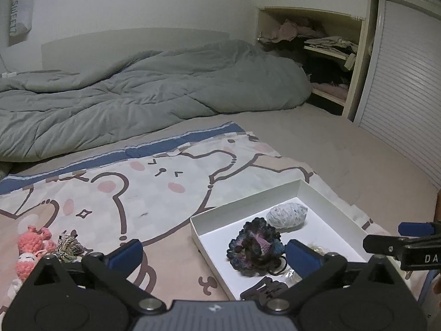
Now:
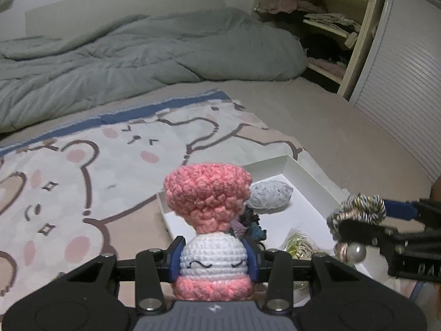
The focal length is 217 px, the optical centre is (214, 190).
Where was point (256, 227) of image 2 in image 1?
[278, 242]
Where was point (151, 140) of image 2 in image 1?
[177, 173]
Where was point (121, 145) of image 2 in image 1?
[148, 176]
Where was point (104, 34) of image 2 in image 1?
[119, 70]
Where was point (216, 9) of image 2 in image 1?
[222, 43]
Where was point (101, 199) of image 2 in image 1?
[136, 225]
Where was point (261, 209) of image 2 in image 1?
[281, 229]
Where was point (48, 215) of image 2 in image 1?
[84, 240]
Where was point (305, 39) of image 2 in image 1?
[307, 65]
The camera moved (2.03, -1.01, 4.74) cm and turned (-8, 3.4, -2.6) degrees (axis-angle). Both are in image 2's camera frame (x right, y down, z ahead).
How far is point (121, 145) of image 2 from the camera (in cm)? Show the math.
Same point in image 1: (148, 176)
Lens distortion: too large to triangulate
Estimated depth ≈ 44.1 cm
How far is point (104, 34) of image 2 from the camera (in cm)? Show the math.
Same point in image 1: (119, 70)
Lens distortion: too large to triangulate
Estimated depth ≈ 68.3 cm
